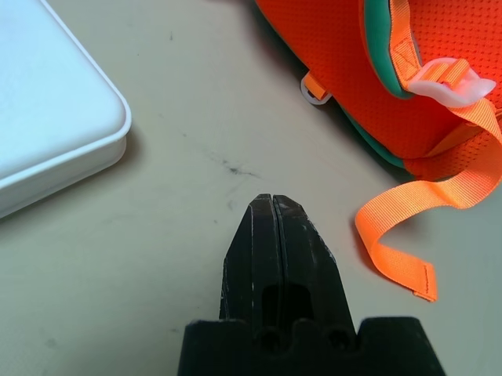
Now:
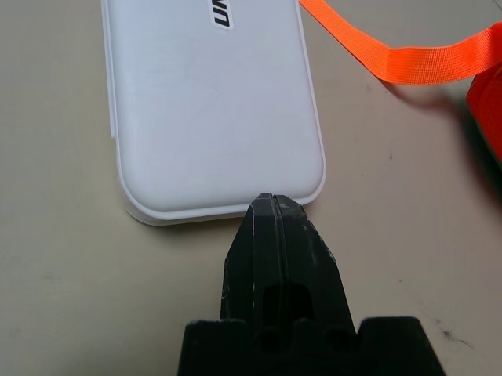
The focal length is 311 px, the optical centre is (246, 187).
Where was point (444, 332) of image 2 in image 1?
[231, 169]
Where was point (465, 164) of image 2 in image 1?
[253, 43]
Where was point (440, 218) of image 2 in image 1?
[226, 85]
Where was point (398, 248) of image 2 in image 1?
[182, 111]
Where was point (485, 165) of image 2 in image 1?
[273, 42]
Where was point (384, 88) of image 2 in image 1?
out of view
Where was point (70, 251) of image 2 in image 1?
out of view
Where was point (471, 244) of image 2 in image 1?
[258, 102]
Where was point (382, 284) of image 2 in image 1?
[163, 140]
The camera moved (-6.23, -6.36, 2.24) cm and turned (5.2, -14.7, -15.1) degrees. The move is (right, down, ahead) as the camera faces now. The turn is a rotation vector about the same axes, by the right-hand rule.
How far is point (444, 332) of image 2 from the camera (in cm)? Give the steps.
In image 1: (231, 169)
Lens distortion: small
Without the rotation = (231, 169) rotated by (-5.2, 14.7, 15.1) degrees = (312, 204)
Shift in x = 312 - 444 = -132 px
Pixels from centre = 312 - 246 = 66 px
Depth = (focal length × move right - pixels from centre × move ahead) / shift = (311 × (-6.23) - 66 × 2.24) / (-132) = (-1937.53 - 147.84) / (-132) = -2085.37 / (-132) = 15.8 cm
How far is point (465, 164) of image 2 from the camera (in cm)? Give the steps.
In image 1: (253, 43)
Lens distortion: small
Without the rotation = (253, 43) rotated by (-5.2, 14.7, 15.1) degrees = (368, 86)
Shift in x = 368 - 465 = -97 px
Pixels from centre = 368 - 246 = 122 px
Depth = (focal length × move right - pixels from centre × move ahead) / shift = (311 × (-6.23) - 122 × 2.24) / (-97) = (-1937.53 - 273.28) / (-97) = -2210.81 / (-97) = 22.8 cm
